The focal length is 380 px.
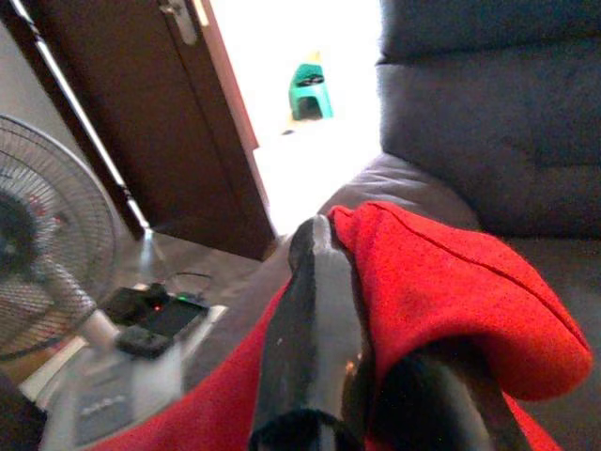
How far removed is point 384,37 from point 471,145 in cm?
27.0

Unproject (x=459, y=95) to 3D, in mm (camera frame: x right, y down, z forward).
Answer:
(273, -212, 653)

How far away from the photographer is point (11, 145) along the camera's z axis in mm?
460

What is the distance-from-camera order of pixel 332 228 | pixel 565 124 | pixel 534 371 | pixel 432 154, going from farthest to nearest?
1. pixel 432 154
2. pixel 565 124
3. pixel 332 228
4. pixel 534 371

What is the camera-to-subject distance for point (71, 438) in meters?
0.618

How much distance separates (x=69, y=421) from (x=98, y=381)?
71 mm

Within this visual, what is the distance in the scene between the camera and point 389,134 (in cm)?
75.7

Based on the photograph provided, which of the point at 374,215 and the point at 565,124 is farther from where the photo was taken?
the point at 565,124

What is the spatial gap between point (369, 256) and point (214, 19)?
1.174 m

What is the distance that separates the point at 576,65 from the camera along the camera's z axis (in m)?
0.572

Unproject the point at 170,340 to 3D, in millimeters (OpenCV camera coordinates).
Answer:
(-252, 235, 718)

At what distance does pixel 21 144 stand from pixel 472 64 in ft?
2.248

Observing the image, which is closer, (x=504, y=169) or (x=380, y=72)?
(x=504, y=169)

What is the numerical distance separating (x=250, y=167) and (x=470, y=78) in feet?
2.408

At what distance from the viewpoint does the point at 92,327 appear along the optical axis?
2.258ft

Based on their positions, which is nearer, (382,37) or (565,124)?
(565,124)

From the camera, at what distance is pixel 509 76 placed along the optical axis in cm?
61.5

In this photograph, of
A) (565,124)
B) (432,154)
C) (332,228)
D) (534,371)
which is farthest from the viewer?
(432,154)

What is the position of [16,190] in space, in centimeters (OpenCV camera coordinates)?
(-37.1, -3.5, 48.7)

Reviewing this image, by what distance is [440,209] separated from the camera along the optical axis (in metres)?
0.644

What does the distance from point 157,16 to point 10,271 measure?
3.034 ft

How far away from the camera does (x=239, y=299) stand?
0.511 m

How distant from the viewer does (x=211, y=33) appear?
106.0 cm
